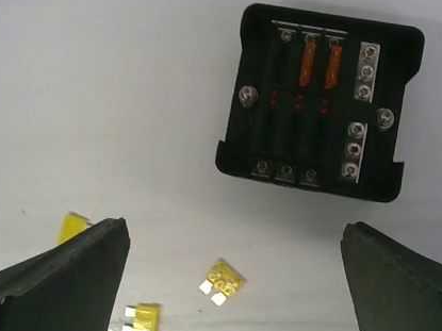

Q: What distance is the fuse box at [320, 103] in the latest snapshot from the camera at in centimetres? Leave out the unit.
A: 20.5
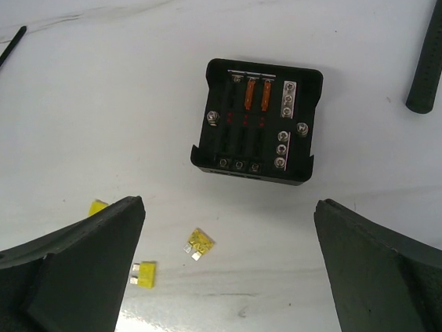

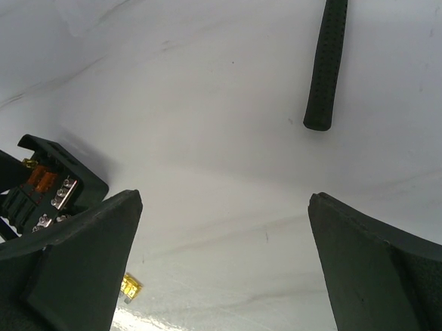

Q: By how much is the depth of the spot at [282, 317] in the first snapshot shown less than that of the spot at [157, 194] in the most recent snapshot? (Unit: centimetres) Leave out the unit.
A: 4.1
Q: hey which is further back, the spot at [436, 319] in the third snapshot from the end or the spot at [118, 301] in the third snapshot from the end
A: spot at [118, 301] in the third snapshot from the end
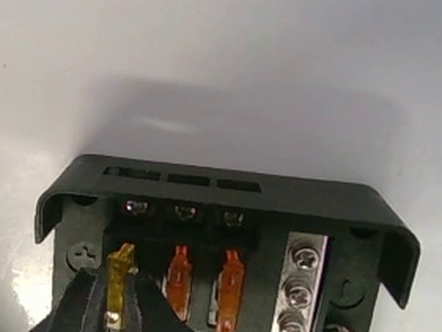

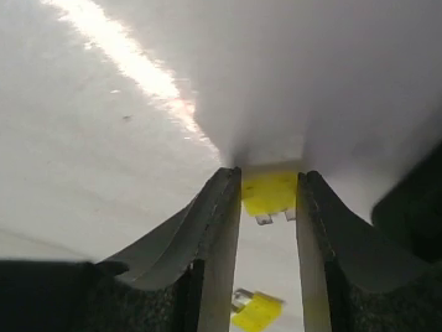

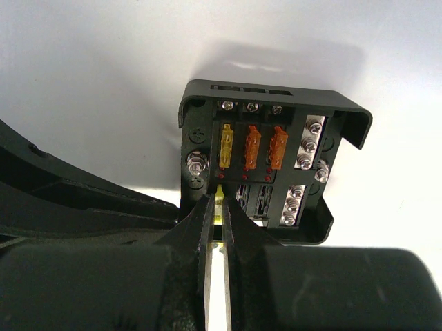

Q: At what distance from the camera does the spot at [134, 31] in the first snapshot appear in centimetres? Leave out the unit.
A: 24.8
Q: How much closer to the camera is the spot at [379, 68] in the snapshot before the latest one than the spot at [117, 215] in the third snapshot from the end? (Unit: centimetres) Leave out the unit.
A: 3.0
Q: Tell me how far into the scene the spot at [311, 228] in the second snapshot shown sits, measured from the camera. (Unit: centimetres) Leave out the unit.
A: 23.9
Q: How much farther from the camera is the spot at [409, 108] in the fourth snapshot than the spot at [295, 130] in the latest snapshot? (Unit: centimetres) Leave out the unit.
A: 4.0
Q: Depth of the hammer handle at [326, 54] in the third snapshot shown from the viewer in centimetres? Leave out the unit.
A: 22.5
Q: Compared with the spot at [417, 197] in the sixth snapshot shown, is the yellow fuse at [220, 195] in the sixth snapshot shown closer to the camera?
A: yes
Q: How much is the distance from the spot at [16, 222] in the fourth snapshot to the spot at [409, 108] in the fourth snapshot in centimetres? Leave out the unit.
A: 11.4
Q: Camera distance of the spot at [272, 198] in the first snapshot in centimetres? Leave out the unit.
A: 22.9
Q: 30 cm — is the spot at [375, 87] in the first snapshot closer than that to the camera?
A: yes
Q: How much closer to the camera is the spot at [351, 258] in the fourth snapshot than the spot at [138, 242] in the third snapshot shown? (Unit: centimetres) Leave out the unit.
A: 10.5
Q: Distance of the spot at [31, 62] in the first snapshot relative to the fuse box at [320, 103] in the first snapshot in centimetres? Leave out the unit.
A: 17.1
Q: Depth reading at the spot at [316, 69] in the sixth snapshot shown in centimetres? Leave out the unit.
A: 14.2
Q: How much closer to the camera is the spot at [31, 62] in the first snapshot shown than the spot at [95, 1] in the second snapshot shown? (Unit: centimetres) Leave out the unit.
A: 4.3
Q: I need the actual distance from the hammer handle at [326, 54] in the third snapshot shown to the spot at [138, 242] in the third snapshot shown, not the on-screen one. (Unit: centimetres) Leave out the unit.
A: 22.0
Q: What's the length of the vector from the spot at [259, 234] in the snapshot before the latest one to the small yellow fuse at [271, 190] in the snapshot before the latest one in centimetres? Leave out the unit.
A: 2.5
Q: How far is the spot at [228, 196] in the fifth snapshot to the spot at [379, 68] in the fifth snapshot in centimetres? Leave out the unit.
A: 5.4
